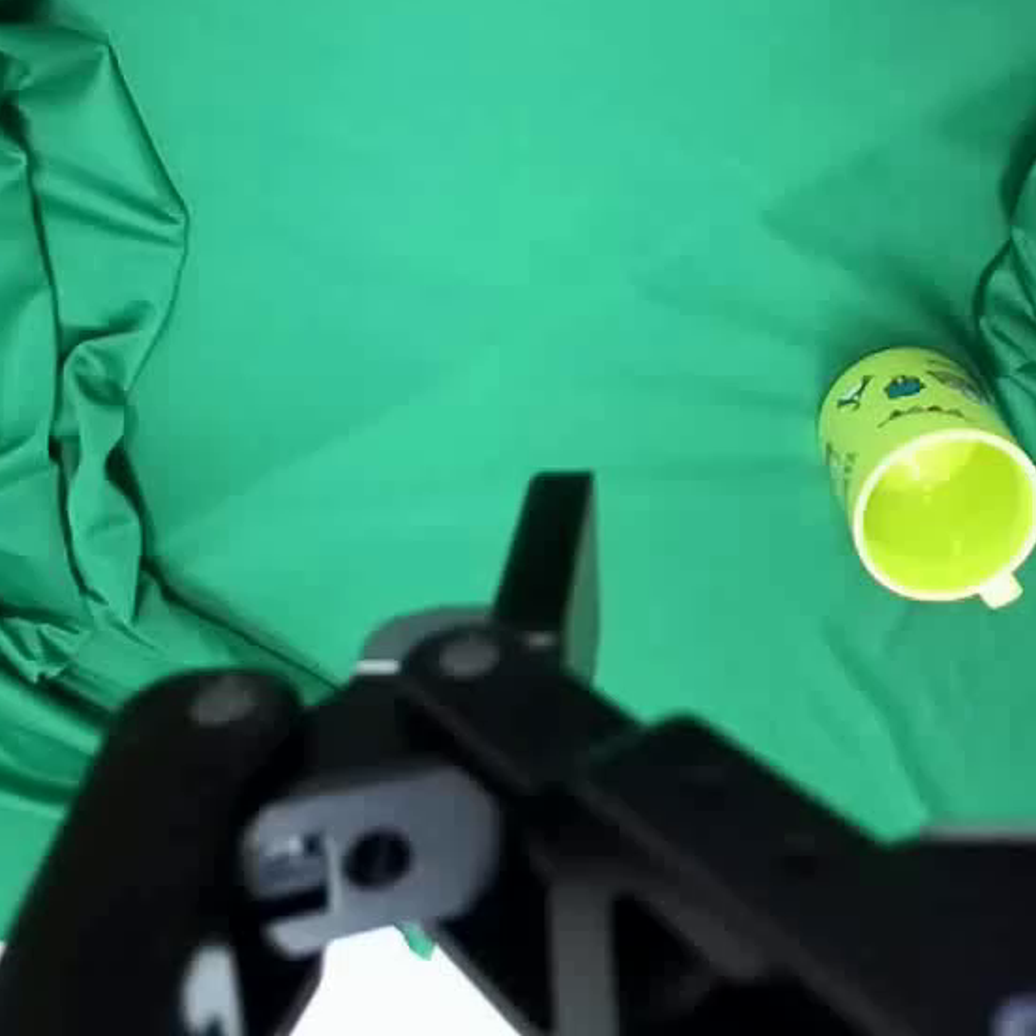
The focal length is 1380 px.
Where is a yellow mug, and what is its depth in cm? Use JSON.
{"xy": [939, 485], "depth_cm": 66.1}
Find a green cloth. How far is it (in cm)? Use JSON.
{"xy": [263, 109], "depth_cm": 59.3}
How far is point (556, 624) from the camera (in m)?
0.124
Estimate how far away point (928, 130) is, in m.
0.631
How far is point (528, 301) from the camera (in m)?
0.641
